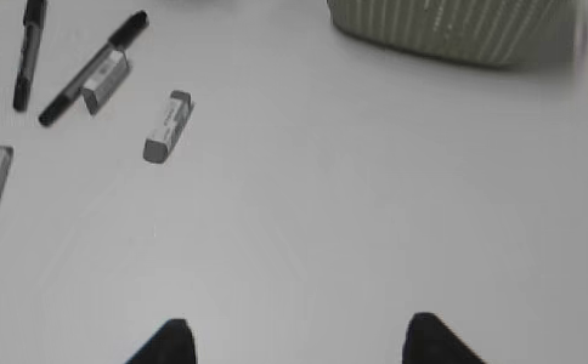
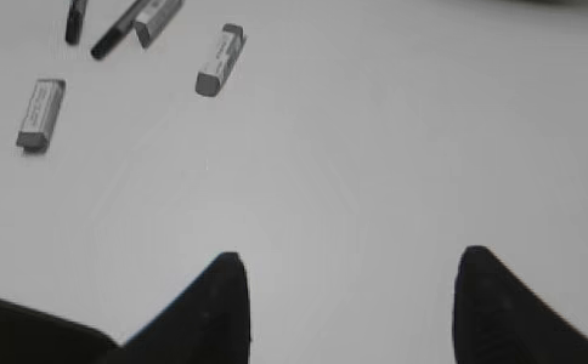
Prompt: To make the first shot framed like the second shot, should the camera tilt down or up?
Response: down

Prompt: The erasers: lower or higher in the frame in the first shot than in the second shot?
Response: lower

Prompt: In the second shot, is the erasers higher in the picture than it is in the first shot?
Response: yes

